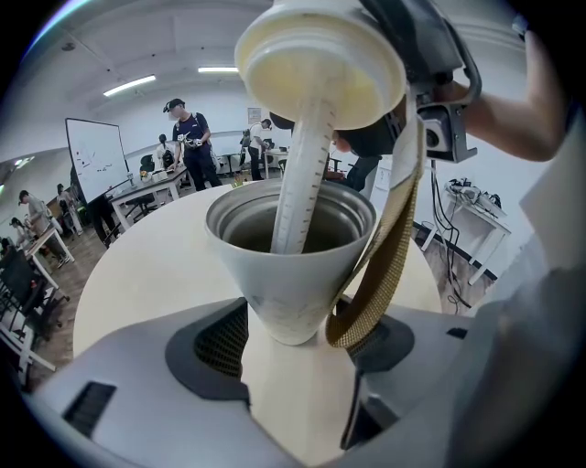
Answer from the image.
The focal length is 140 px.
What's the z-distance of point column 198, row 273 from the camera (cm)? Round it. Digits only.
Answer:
24
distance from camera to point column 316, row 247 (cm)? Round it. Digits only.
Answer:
12
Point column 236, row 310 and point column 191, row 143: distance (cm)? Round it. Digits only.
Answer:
231
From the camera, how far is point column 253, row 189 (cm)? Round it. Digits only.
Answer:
10
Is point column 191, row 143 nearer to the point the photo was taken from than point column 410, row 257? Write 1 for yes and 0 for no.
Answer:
0
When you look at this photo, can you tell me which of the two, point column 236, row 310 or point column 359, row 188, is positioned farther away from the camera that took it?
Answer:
point column 359, row 188
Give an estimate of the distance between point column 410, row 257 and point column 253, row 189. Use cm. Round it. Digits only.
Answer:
35
